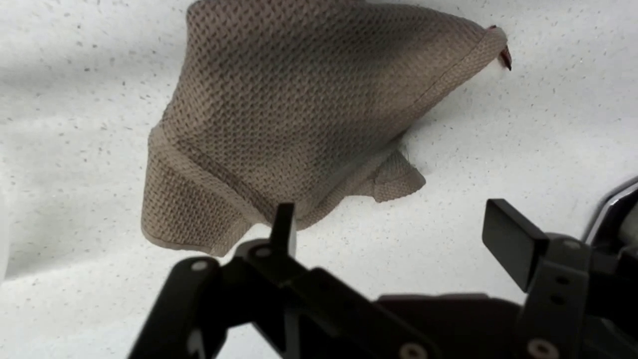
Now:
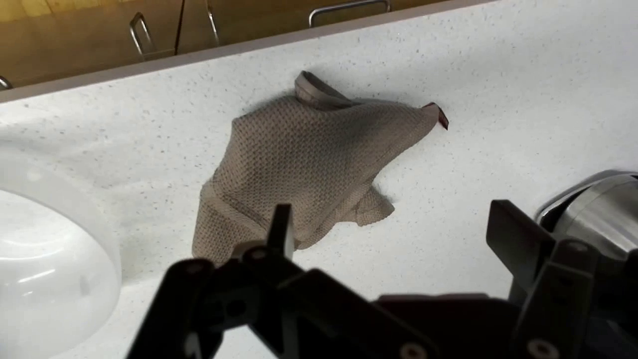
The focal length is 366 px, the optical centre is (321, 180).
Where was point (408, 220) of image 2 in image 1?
[440, 200]
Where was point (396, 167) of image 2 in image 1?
[432, 124]
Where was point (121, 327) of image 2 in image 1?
[53, 324]
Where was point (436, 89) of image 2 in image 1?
[502, 7]
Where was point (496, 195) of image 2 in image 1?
[555, 174]
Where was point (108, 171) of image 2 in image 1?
[2, 95]
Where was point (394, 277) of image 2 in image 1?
[413, 274]
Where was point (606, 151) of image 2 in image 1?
out of view
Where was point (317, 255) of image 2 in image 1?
[318, 240]
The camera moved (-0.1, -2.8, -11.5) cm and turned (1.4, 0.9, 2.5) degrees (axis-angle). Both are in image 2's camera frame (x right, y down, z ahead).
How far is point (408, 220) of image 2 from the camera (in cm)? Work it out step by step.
Match in image 1: (440, 200)
Lens distortion: small
With the camera's turn undone = (440, 200) rotated by (-1.4, -0.9, -2.5) degrees = (435, 204)
Disparity in x = 435 − 408 = 27 px
Pixels from centre = 435 − 321 = 114 px
Depth = (focal length × move right − pixels from centre × move ahead) ÷ disparity = (366 × (-0.1) − 114 × (-11.5)) ÷ 27 = (-36.6 − (-1311)) ÷ 27 = 1274.4 ÷ 27 = 47.2 cm
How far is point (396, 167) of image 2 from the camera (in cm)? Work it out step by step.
Match in image 1: (432, 124)
Lens distortion: small
With the camera's turn undone = (432, 124) rotated by (-1.4, -0.9, -2.5) degrees = (423, 129)
Disparity in y = 129 − 167 = -38 px
Pixels from centre = 129 − 180 = -51 px
Depth = (focal length × move down − pixels from centre × move ahead) ÷ disparity = (366 × (-2.8) − (-51) × (-11.5)) ÷ (-38) = (-1024.8 − 586.5) ÷ (-38) = -1611.3 ÷ (-38) = 42.4 cm
